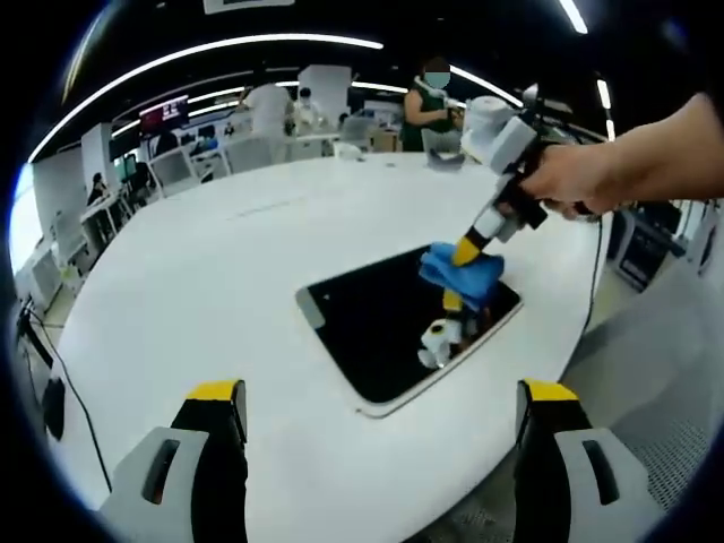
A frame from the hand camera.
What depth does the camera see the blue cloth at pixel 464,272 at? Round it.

27 centimeters

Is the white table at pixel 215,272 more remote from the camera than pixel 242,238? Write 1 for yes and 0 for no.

0

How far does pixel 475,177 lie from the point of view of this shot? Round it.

87 centimeters

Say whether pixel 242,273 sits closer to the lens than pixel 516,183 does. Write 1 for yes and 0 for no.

0

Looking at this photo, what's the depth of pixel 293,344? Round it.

21 centimeters

